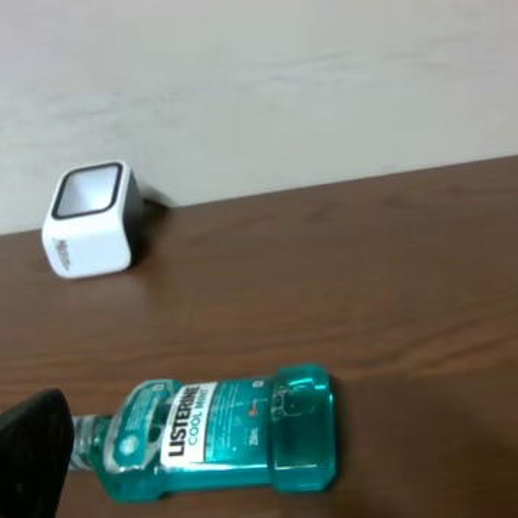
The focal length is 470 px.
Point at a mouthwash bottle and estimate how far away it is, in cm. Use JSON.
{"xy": [235, 432], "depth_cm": 25.1}
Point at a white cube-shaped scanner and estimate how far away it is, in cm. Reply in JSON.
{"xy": [91, 229], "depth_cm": 46.7}
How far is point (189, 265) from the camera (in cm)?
48.6
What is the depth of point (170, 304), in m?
0.432
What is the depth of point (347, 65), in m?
0.525
